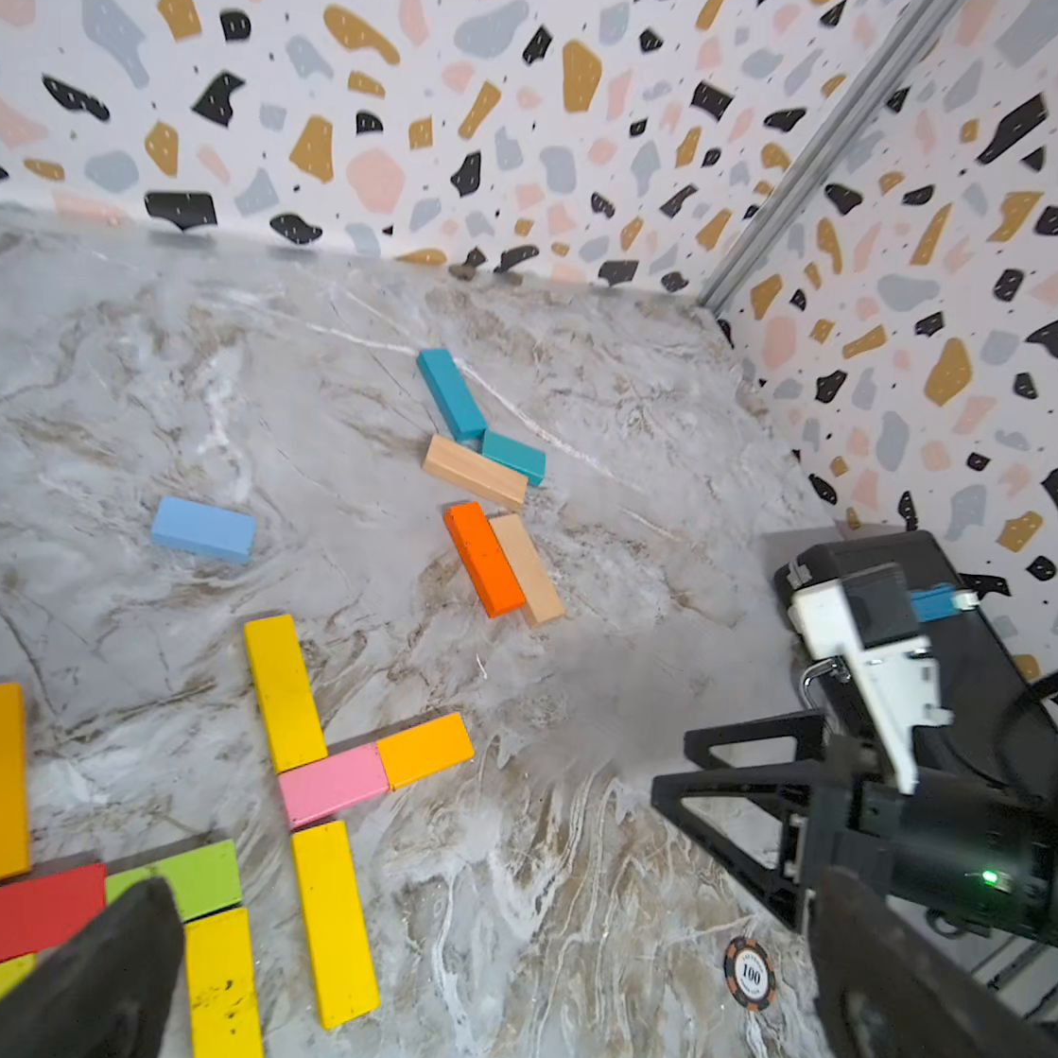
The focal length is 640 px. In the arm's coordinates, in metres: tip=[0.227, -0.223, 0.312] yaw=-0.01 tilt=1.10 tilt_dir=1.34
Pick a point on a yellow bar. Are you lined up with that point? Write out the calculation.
Yellow bar: pixel (322, 844)
Where the gripper would land, going straight down: (259, 970)
Error right in the picture: about 0.021 m
Error up in the picture: about 0.055 m
Picture right, in the arm's axes = (cos(yaw), sin(yaw)) = (cos(-0.01), sin(-0.01)) = (1.000, -0.010)
Picture up, in the arm's axes = (-sin(yaw), cos(yaw)) = (0.010, 1.000)
Move = error right * picture right + error up * picture up = 0.021 * (1.000, -0.010) + 0.055 * (0.010, 1.000) = (0.022, 0.055) m
Target = tip + move = (0.227, -0.223) + (0.022, 0.055) = (0.249, -0.168) m
Distance to move = sqrt(0.022^2 + 0.055^2) = 0.059 m
Lined up (within 0.02 m)? 0.059 >= 0.02, so no
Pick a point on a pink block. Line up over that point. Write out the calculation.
Pink block: pixel (347, 777)
Where the gripper would land, going straight down: (259, 970)
Error right in the picture: about 0.031 m
Error up in the picture: about 0.090 m
Picture right, in the arm's axes = (cos(yaw), sin(yaw)) = (cos(-0.01), sin(-0.01)) = (1.000, -0.010)
Picture up, in the arm's axes = (-sin(yaw), cos(yaw)) = (0.010, 1.000)
Move = error right * picture right + error up * picture up = 0.031 * (1.000, -0.010) + 0.090 * (0.010, 1.000) = (0.032, 0.090) m
Target = tip + move = (0.227, -0.223) + (0.032, 0.090) = (0.259, -0.133) m
Distance to move = sqrt(0.032^2 + 0.090^2) = 0.096 m
Lined up already (within 0.02 m)? 0.096 >= 0.02, so no
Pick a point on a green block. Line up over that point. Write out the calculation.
Green block: pixel (202, 872)
Where the gripper would land, going straight down: (259, 970)
Error right in the picture: about -0.037 m
Error up in the picture: about 0.040 m
Picture right, in the arm's axes = (cos(yaw), sin(yaw)) = (cos(-0.01), sin(-0.01)) = (1.000, -0.010)
Picture up, in the arm's axes = (-sin(yaw), cos(yaw)) = (0.010, 1.000)
Move = error right * picture right + error up * picture up = -0.037 * (1.000, -0.010) + 0.040 * (0.010, 1.000) = (-0.037, 0.040) m
Target = tip + move = (0.227, -0.223) + (-0.037, 0.040) = (0.190, -0.183) m
Distance to move = sqrt((-0.037)^2 + 0.040^2) = 0.054 m
Lined up already (within 0.02 m)? 0.054 >= 0.02, so no
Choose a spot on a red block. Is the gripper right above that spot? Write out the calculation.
Red block: pixel (13, 919)
Where the gripper would land, going straight down: (259, 970)
Error right in the picture: about -0.114 m
Error up in the picture: about 0.017 m
Picture right, in the arm's axes = (cos(yaw), sin(yaw)) = (cos(-0.01), sin(-0.01)) = (1.000, -0.010)
Picture up, in the arm's axes = (-sin(yaw), cos(yaw)) = (0.010, 1.000)
Move = error right * picture right + error up * picture up = -0.114 * (1.000, -0.010) + 0.017 * (0.010, 1.000) = (-0.114, 0.018) m
Target = tip + move = (0.227, -0.223) + (-0.114, 0.018) = (0.113, -0.205) m
Distance to move = sqrt((-0.114)^2 + 0.018^2) = 0.115 m
Lined up (within 0.02 m)? 0.115 >= 0.02, so no
